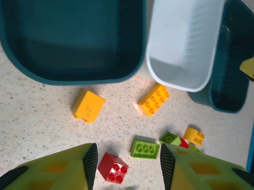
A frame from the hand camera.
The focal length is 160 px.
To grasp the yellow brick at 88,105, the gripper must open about 4.0 cm.
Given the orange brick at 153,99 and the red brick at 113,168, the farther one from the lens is the orange brick.
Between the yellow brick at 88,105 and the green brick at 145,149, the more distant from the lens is the green brick.
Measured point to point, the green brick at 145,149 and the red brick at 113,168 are 9.1 cm apart.
